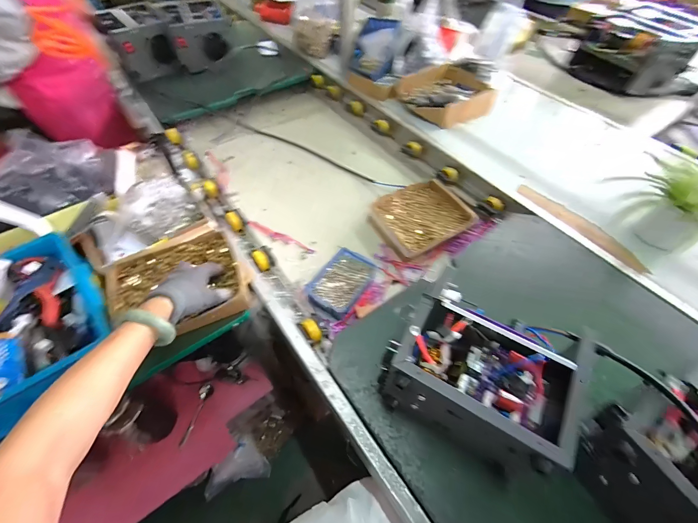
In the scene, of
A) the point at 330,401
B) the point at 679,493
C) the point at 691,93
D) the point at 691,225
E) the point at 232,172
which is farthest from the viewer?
the point at 691,93

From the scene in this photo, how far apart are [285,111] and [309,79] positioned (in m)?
0.181

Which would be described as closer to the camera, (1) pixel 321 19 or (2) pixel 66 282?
(2) pixel 66 282

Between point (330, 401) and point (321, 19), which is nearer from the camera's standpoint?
point (330, 401)

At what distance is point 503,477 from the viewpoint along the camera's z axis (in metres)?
0.426

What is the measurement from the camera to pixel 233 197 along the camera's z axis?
0.857m

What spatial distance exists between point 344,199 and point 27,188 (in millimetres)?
684

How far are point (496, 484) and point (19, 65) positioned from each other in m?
1.381

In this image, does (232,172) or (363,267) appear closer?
(363,267)

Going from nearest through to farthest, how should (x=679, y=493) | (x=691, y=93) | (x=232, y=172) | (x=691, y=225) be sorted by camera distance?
(x=679, y=493) < (x=691, y=225) < (x=232, y=172) < (x=691, y=93)

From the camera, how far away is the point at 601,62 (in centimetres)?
116.0

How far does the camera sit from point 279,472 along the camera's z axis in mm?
1089

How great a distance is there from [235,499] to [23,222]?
0.990m

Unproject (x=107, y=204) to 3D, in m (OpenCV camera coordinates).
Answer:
(-0.497, -0.117, 0.654)

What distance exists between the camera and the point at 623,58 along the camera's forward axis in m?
1.102

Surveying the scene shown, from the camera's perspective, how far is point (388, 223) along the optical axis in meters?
0.787

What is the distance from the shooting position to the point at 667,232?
667 mm

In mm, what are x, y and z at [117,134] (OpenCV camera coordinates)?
(-729, -402, 1002)

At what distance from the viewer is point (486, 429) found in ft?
1.470

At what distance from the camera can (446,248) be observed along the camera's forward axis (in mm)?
768

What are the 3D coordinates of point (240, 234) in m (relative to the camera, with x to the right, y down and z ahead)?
(-0.262, -0.065, 0.772)

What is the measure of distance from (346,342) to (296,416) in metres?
0.733

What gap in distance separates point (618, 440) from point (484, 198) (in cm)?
59.0
